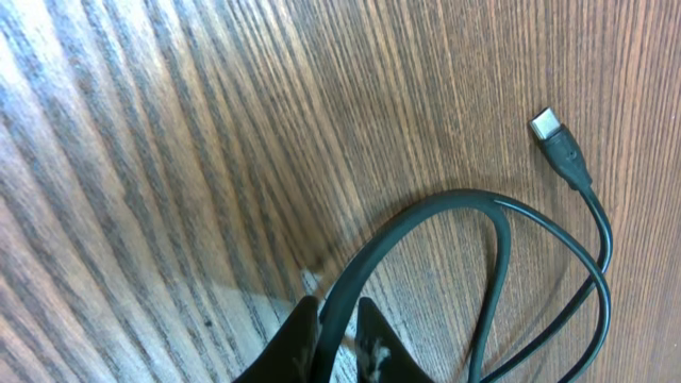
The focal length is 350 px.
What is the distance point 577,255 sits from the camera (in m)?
0.133

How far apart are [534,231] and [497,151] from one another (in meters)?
0.040

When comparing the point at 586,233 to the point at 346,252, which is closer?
the point at 346,252

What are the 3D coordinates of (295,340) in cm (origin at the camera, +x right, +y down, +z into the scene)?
(-0.9, 2.9, 6.7)

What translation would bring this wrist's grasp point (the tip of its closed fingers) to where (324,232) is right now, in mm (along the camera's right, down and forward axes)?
(-4, -22, 3)

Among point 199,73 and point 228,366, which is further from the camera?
point 228,366

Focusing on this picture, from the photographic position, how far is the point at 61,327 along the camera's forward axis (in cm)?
8.3

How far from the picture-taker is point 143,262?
0.276ft

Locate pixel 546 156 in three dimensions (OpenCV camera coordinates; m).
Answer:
(0.070, -0.012, 0.117)

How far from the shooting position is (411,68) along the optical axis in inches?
3.56

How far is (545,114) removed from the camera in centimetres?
10.9

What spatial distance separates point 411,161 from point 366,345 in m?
0.052

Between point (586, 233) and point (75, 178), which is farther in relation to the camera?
point (586, 233)

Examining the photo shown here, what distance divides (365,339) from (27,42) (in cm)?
8.7

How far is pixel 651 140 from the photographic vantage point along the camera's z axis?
0.439ft

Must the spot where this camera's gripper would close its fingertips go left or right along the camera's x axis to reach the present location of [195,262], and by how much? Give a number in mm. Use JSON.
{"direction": "left", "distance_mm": 36}

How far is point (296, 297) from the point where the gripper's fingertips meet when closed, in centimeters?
1.4

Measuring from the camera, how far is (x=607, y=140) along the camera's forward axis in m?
0.125

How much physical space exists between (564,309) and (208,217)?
15.3cm

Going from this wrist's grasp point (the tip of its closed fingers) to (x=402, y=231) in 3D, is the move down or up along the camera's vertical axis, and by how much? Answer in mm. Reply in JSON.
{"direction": "up", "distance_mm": 22}

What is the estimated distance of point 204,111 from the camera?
7.7 centimetres

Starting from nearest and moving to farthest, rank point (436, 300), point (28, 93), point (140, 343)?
point (28, 93), point (140, 343), point (436, 300)

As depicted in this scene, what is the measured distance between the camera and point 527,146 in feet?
0.371

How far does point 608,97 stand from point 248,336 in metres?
0.142

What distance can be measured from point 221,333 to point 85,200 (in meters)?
0.050

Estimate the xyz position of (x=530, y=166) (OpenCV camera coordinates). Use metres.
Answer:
(0.064, -0.009, 0.116)

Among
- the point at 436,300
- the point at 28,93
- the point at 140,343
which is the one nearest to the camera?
the point at 28,93
